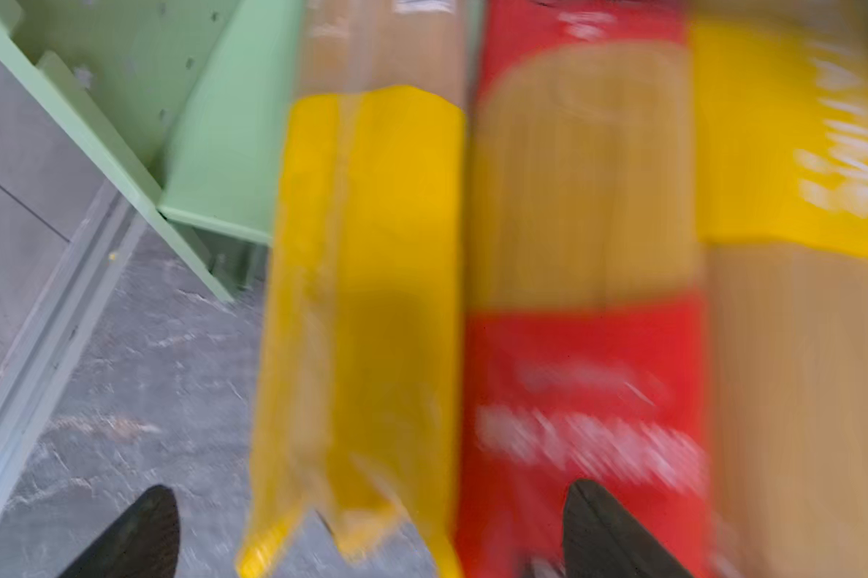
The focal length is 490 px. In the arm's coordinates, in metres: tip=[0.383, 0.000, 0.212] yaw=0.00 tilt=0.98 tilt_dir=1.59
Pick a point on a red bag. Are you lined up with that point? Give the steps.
Red bag: at (581, 247)
Where the gripper would land, going straight down: (377, 522)
Gap right in the image ≈ 0.069 m
Gap up in the image ≈ 0.074 m
Image right, in the arm's axes = (cos(yaw), sin(yaw)) = (cos(0.00), sin(0.00)) = (1.000, 0.000)
Image up, in the arm's axes = (-sin(yaw), cos(yaw)) = (0.000, 1.000)
Move = gap right × image right + gap up × image up = 0.069 × (1.000, 0.000) + 0.074 × (0.000, 1.000) = (0.069, 0.074) m
Target = tip + move = (0.383, 0.000) + (0.069, 0.074) = (0.452, 0.074) m
Distance to move = √(0.069² + 0.074²) = 0.101 m
Lined up (within 0.02 m)? 0.101 ≥ 0.02, so no
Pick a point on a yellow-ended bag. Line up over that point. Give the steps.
Yellow-ended bag: at (362, 291)
Where the gripper would land, going straight down: (377, 522)
Gap right in the image ≈ -0.003 m
Gap up in the image ≈ 0.061 m
Image right, in the arm's axes = (cos(yaw), sin(yaw)) = (cos(0.00), sin(0.00)) = (1.000, 0.000)
Image up, in the arm's axes = (-sin(yaw), cos(yaw)) = (0.000, 1.000)
Move = gap right × image right + gap up × image up = -0.003 × (1.000, 0.000) + 0.061 × (0.000, 1.000) = (-0.003, 0.061) m
Target = tip + move = (0.383, 0.000) + (-0.003, 0.061) = (0.380, 0.061) m
Distance to move = √((-0.003)² + 0.061²) = 0.061 m
Lined up before the move (within 0.02 m)? 0.061 ≥ 0.02, so no
